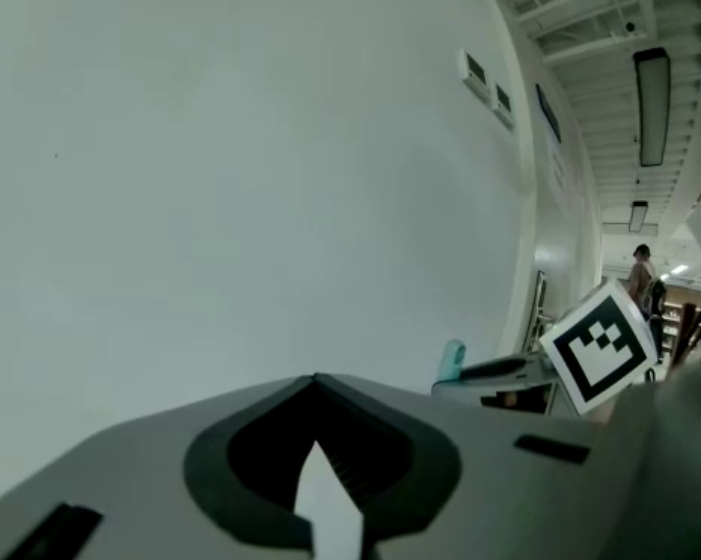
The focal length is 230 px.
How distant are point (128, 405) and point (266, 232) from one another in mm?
204

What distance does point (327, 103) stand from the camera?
0.19 meters

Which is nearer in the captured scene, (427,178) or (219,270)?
(219,270)

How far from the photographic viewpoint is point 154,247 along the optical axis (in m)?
0.14

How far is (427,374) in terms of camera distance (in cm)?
34.1

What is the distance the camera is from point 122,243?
0.396 feet

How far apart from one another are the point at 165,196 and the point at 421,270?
29.0cm

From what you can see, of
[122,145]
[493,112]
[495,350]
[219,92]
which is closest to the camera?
[122,145]

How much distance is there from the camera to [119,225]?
0.12 m

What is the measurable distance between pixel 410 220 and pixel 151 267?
274 millimetres

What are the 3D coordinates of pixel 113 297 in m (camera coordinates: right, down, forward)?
(-0.182, 0.018, 0.121)

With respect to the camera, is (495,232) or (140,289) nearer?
(140,289)

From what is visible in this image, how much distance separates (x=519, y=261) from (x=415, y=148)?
388 mm

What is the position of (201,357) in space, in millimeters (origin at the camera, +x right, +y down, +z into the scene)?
(-126, 70, 166)

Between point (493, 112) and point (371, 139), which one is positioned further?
point (493, 112)

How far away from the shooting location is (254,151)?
0.17 metres

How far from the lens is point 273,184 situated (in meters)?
0.18

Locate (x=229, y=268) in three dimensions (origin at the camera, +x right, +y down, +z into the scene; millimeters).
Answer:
(-99, -8, 171)

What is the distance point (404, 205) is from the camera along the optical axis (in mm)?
265

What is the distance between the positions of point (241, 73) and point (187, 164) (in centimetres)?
10.5

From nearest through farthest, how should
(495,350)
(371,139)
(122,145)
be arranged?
(122,145) → (371,139) → (495,350)

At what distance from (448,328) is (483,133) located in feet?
1.16

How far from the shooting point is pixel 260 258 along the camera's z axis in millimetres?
184
